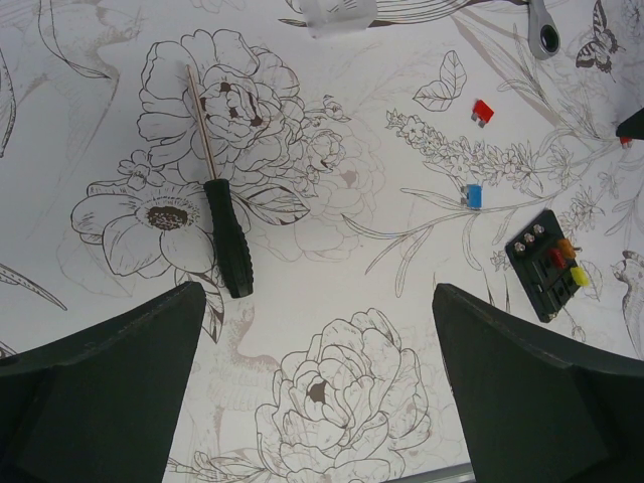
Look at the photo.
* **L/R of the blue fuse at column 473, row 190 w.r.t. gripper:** Right
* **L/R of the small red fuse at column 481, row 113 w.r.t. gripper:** Right
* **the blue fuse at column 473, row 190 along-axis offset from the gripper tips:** 0.17 m
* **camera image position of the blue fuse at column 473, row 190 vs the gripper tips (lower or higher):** Higher
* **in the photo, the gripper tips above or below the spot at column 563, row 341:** Above
